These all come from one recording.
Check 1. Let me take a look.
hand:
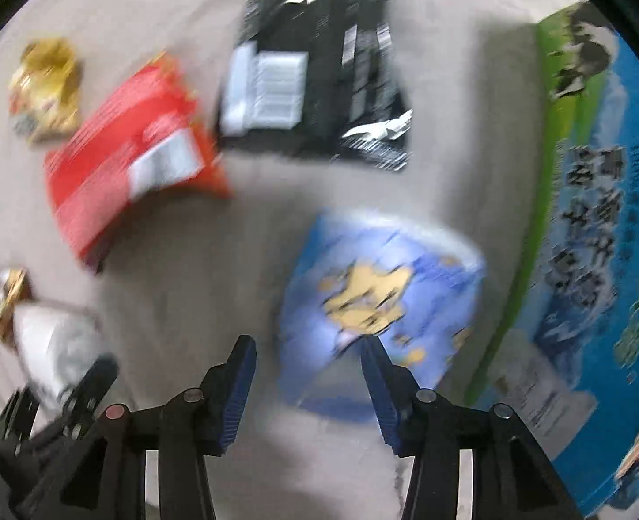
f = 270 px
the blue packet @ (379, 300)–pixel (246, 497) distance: 9.6 inches
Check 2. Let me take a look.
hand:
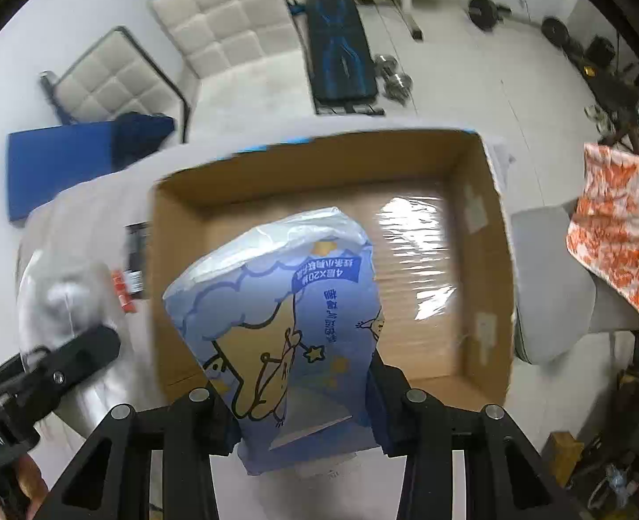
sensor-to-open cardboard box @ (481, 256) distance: 9.6 inches
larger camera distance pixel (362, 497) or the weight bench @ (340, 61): the weight bench @ (340, 61)
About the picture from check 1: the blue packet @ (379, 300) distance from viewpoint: 4.7 inches
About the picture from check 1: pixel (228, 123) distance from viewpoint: 3.9 inches
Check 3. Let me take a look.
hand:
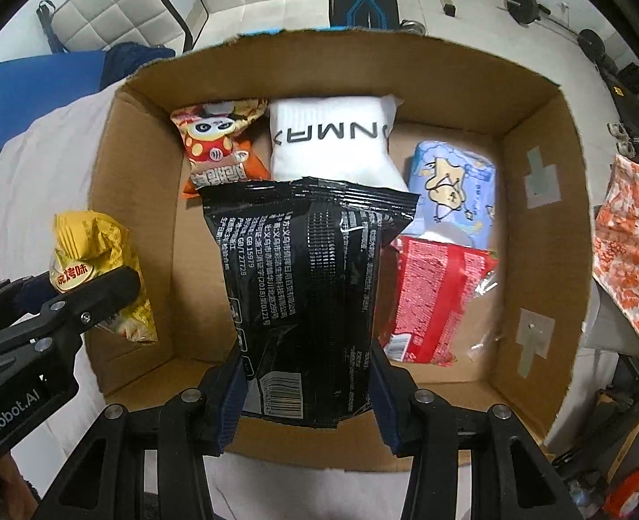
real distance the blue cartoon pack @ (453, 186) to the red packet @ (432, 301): 3.4 inches
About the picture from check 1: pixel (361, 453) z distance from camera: 6.2 inches
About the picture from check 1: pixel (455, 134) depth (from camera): 4.0 inches
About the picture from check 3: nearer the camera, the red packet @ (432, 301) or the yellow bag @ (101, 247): the yellow bag
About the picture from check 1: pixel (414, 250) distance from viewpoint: 4.5 inches
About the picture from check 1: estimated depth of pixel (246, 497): 7.3 inches
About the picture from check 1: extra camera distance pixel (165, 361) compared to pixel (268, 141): 1.3 inches
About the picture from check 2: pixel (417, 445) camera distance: 2.4 inches
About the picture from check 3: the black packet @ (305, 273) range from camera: 3.4 inches
